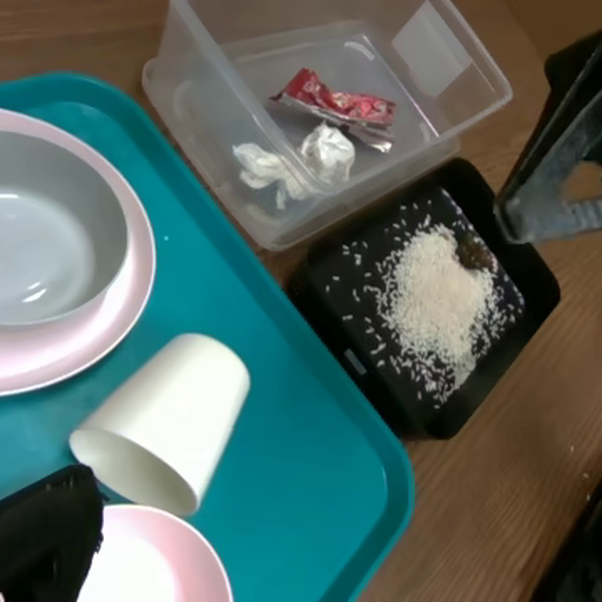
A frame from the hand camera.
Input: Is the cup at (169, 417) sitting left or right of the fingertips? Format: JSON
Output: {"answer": "left"}
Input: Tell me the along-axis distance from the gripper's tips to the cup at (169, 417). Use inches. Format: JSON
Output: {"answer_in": 5.9}
